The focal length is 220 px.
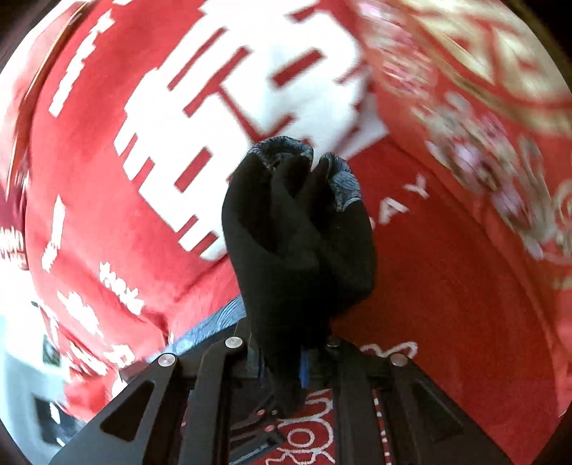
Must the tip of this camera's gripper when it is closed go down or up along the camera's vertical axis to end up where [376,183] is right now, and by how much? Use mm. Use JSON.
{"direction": "up", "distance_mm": 100}

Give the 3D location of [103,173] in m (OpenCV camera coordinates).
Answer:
(-0.292, -0.106, 0.264)

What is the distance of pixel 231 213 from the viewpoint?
3.29 inches

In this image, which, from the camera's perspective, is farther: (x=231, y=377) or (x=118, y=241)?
(x=118, y=241)

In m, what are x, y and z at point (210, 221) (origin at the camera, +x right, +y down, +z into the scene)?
(-0.105, -0.024, 0.316)

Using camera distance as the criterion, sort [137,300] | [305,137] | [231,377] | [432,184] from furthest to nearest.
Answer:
[137,300] > [305,137] > [432,184] > [231,377]

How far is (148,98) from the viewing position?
21.3 cm

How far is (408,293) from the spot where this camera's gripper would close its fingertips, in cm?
11.5

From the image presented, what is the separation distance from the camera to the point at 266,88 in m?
0.21

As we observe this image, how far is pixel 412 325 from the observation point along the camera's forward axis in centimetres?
14.9

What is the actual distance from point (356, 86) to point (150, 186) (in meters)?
0.31

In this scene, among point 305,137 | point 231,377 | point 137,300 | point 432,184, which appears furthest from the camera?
point 137,300

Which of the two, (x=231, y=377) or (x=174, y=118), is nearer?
(x=231, y=377)

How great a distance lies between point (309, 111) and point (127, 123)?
0.26 metres

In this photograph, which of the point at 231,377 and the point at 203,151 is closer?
the point at 231,377

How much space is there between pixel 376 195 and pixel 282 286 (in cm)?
19.8

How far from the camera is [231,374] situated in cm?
6.9

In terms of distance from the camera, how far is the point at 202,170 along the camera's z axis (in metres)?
0.27

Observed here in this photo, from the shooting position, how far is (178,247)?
1.107ft

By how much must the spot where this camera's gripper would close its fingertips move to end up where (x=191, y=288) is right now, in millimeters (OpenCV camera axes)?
(-185, 68, 290)

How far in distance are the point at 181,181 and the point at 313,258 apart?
263mm

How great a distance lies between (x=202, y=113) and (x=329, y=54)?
17.2 centimetres

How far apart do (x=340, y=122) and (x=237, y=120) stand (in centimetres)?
12.9

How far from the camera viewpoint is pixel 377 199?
22.6 cm

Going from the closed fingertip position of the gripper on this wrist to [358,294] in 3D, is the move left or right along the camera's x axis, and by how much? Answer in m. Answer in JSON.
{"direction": "right", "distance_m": 0.030}

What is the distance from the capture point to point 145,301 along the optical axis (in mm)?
406

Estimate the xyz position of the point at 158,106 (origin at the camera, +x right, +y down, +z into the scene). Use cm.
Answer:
(-16.1, -17.4, 22.0)
